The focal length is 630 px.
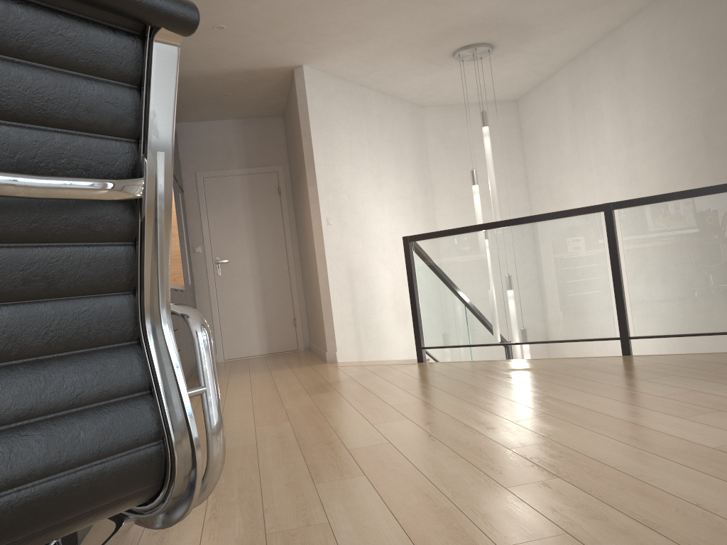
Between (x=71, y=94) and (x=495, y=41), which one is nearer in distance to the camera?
(x=71, y=94)

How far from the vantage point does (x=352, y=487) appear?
208cm

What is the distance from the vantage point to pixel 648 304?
4020 millimetres

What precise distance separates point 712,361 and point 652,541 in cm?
246

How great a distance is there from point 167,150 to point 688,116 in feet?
17.1

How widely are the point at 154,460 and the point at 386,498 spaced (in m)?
1.34

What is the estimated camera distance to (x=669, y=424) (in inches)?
93.7

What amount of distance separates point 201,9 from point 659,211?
3.35 m

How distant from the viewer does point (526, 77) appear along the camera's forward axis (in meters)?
6.89

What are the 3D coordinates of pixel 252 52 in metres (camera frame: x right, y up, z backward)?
(-0.93, 1.84, -5.25)

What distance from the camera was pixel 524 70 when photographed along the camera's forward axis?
6.62 m

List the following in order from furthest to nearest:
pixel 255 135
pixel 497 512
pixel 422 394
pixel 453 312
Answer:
pixel 255 135 > pixel 453 312 > pixel 422 394 > pixel 497 512

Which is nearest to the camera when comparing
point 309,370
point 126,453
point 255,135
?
point 126,453

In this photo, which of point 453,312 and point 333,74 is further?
point 333,74

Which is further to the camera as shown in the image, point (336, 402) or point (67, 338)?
point (336, 402)

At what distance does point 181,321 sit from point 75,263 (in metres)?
4.61

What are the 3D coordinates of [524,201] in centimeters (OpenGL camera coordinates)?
(198, 88, -776)

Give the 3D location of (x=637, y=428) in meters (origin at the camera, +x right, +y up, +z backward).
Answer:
(1.03, -0.59, -2.36)

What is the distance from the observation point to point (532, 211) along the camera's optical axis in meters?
7.72

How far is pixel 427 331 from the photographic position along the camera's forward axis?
4.92 m

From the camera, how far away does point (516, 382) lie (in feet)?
11.9

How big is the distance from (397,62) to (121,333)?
18.4ft

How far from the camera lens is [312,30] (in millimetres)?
4954
